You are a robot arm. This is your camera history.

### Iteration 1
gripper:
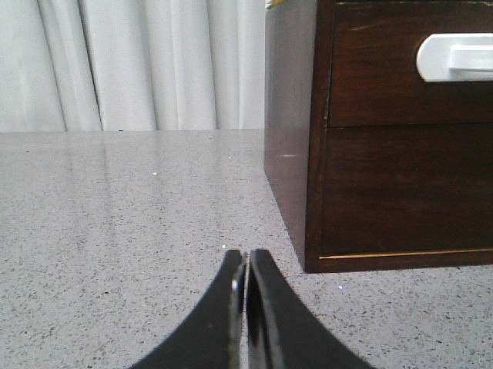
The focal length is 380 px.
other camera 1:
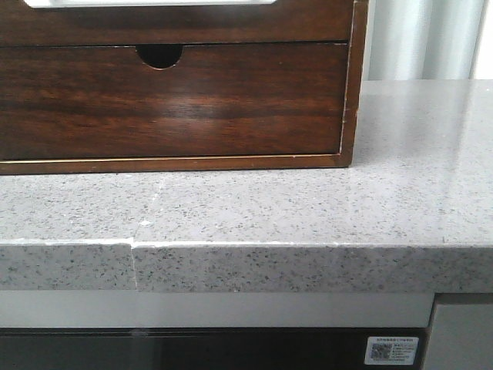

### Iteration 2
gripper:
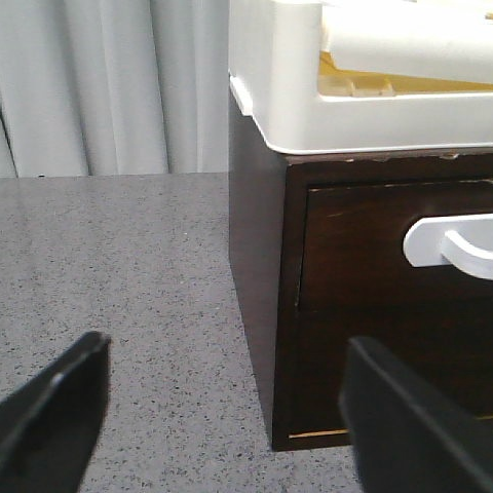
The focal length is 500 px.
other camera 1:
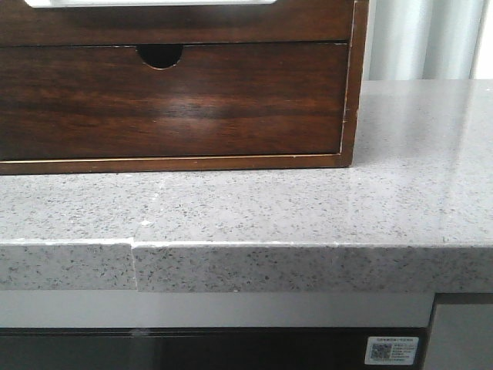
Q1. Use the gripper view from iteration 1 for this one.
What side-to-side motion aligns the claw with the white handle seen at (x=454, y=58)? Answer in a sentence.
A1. The lateral move that lines the hand up with the white handle seen at (x=454, y=58) is 13.4 centimetres to the right.

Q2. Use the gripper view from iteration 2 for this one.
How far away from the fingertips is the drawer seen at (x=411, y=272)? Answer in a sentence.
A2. From the end effector fingertips to the drawer seen at (x=411, y=272) it is 20.1 centimetres.

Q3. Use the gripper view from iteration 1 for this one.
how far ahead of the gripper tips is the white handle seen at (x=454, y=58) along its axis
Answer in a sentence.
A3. The along-axis distance from the fingertips to the white handle seen at (x=454, y=58) works out to 15.3 centimetres.

